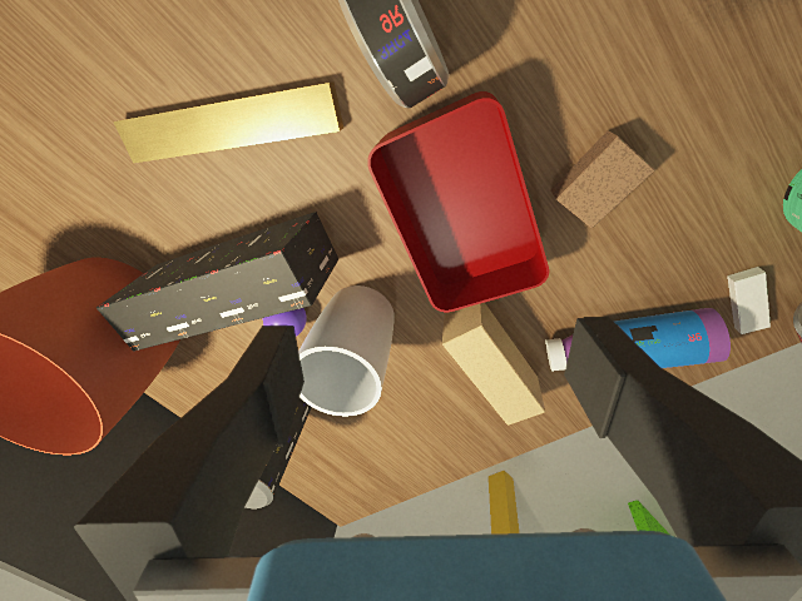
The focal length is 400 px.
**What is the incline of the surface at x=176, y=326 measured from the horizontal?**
0 deg

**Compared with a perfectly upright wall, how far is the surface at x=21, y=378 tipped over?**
2 deg

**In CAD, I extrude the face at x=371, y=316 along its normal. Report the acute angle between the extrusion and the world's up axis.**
88 deg

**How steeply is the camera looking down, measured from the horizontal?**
57 deg

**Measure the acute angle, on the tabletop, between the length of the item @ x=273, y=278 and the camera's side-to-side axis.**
20 deg

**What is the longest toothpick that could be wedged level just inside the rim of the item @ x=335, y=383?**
2.8 in

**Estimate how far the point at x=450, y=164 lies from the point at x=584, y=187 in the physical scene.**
4.1 in

